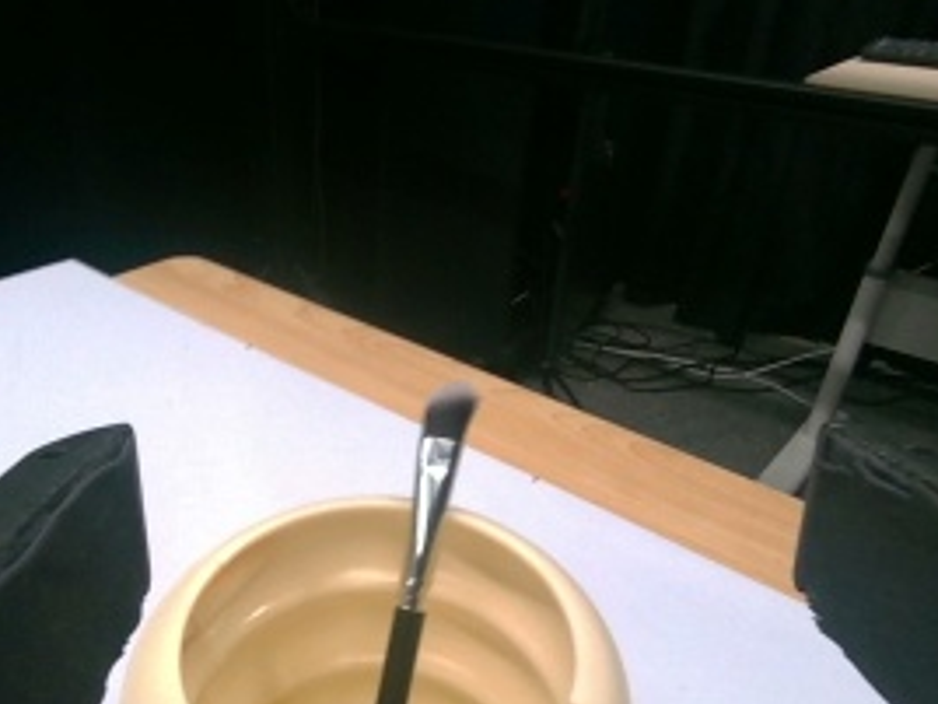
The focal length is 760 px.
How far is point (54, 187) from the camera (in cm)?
116.3
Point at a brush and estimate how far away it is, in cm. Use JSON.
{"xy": [449, 404], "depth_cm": 17.9}
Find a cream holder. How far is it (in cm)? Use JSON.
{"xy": [260, 646], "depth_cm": 19.0}
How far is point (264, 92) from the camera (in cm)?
136.1
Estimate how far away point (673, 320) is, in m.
2.030
